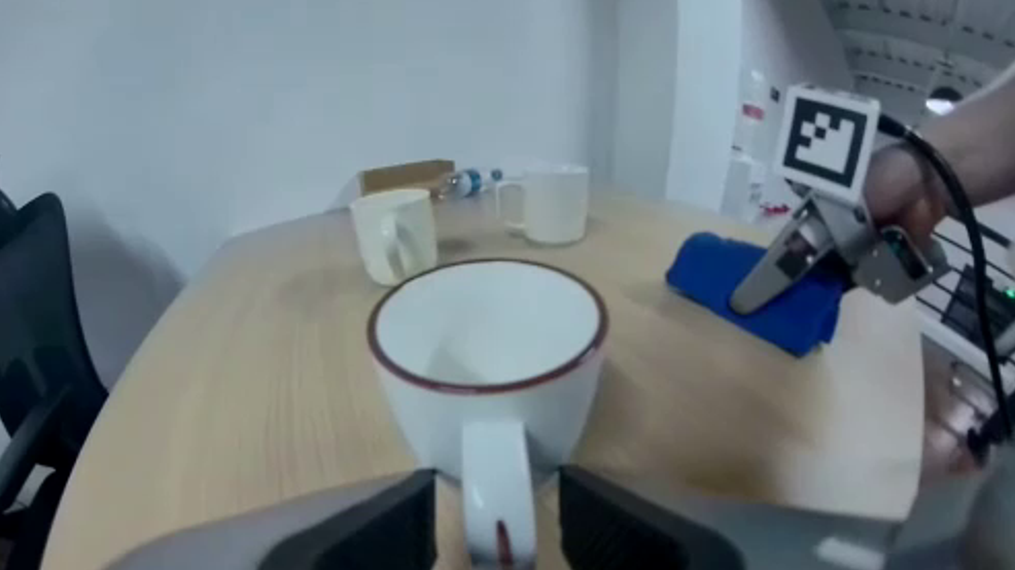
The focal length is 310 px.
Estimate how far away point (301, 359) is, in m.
0.236
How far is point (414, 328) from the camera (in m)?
0.122
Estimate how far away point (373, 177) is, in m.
0.688
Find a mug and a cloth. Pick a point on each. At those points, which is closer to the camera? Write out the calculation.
Mug: at (396, 223), depth ≈ 27.8 cm
Cloth: at (711, 262), depth ≈ 24.0 cm
Comparison: 24.0 < 27.8
Closer: cloth
